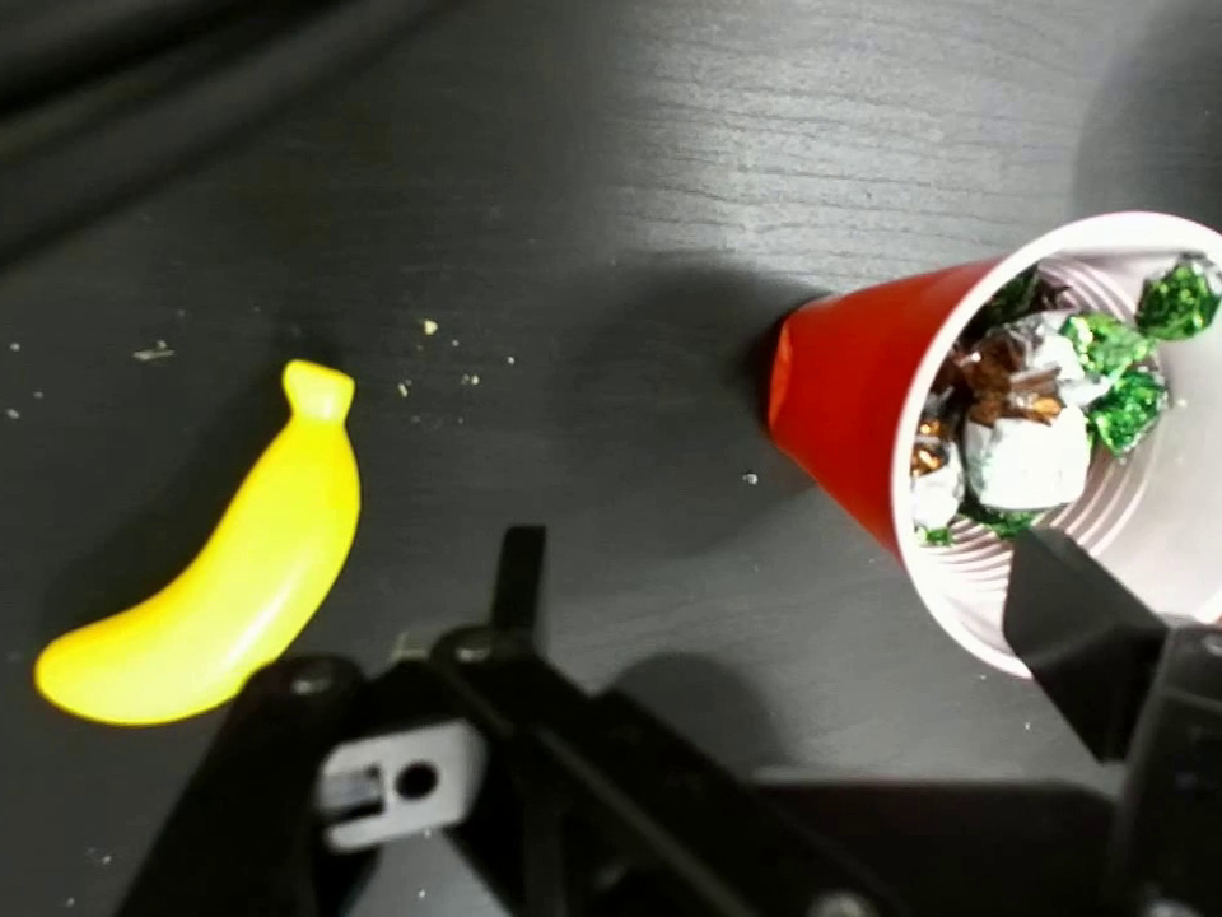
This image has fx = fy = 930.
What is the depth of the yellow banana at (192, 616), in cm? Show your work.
Actual size ≈ 8.6 cm
Opposite edges: (101, 723), (348, 435)
Size in pixels = √((348 − 101)² + (723 − 435)²) = 379 px
Distance from the camera = focal length × actual size ÷ size in pixels = 930 × 8.6 ÷ 379 = 21.1 cm
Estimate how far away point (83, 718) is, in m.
0.232
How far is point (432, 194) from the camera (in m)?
0.223
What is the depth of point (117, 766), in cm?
23.6
